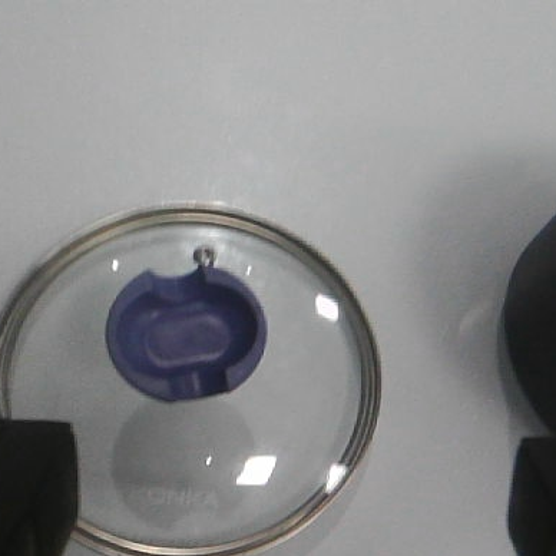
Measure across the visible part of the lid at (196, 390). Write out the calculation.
True size ≈ 17.0 cm
Endpoints: (82, 234), (297, 529)
Apparent size = √((297 − 82)² + (529 − 234)²) = 365 px
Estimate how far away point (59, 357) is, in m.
0.316
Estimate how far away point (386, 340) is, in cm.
34.0
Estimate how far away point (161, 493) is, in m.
0.299
